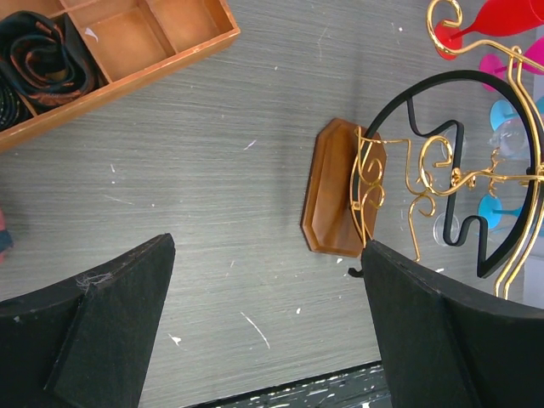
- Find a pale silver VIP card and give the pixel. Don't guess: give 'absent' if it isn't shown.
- absent
- Give a pixel on an orange-brown compartmented tray, and its distance along the optical axis in millimeters. Don't guess: give 'absent' if it isn't shown.
- [127, 34], 411 millimetres
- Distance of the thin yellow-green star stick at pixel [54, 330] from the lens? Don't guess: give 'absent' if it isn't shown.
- absent
- How far from the camera would you say the surface at [273, 374] is?
- around 518 millimetres
